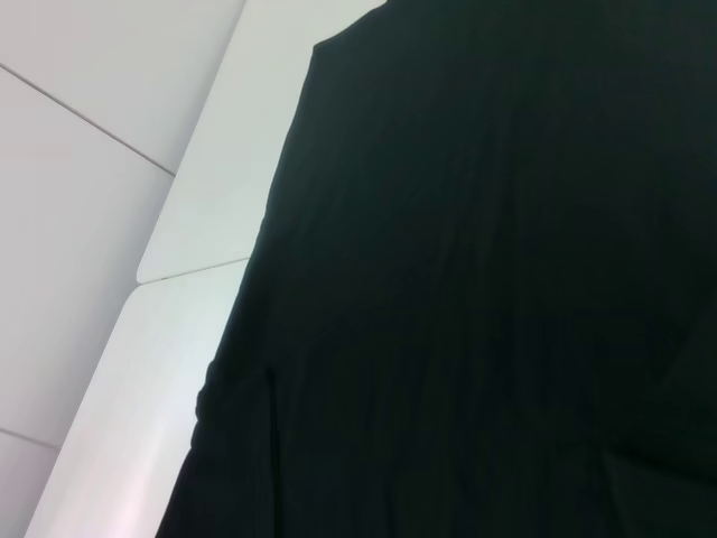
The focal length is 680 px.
> Distance of the table @ <102, 371> from the lens?
Maybe 81.9 centimeters.
> What depth does the camera see the surface at <199, 31> at?
About 105.0 centimeters.
> Which one is closer to the lens, the surface at <314, 182> or the surface at <650, 269>, in this image?
the surface at <650, 269>
> Between the surface at <632, 388> and the surface at <102, 487>, which is at greater depth?
The surface at <102, 487>, it's more distant.
> I want the depth gap: how far behind the surface at <625, 473> is the surface at <583, 188>?
9.8 centimeters farther.
> dist the table @ <102, 371> to the surface at <632, 388>?
Around 66.6 centimeters, point to point.
